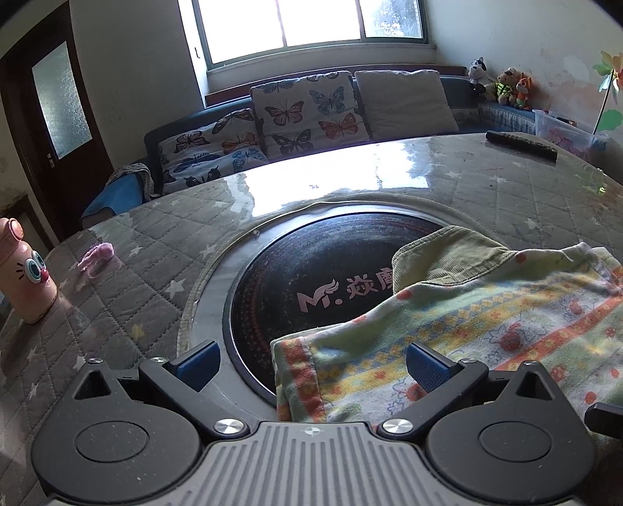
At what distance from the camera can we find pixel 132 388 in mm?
78

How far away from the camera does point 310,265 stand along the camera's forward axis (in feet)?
0.873

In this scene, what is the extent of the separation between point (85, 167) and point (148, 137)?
827 mm

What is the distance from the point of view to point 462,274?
0.200m

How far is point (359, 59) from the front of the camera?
2008 millimetres

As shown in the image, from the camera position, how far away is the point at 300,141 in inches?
60.14

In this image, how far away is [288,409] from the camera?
6.06 inches

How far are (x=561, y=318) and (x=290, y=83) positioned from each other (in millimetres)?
1719

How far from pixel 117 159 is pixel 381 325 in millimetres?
2161

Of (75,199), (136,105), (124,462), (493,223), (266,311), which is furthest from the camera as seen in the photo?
(75,199)

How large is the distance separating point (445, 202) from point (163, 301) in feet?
1.070

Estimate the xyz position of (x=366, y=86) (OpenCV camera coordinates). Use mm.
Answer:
(315, -1136, 1474)

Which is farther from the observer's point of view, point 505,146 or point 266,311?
point 505,146

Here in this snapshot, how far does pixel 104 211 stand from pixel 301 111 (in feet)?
3.852

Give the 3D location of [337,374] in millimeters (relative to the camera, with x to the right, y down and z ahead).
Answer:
(13, 58, 159)

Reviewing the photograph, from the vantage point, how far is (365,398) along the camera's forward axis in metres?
0.144

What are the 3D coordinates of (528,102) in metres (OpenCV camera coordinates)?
(1.423, -1.137, 1.264)

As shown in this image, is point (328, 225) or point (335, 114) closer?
point (328, 225)

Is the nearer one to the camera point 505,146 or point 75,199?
point 505,146

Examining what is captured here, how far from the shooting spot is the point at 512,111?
1313 mm

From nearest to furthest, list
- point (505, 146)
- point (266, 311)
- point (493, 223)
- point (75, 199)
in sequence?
1. point (266, 311)
2. point (493, 223)
3. point (505, 146)
4. point (75, 199)

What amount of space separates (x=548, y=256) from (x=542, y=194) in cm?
19.2

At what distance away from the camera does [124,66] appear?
1203 mm
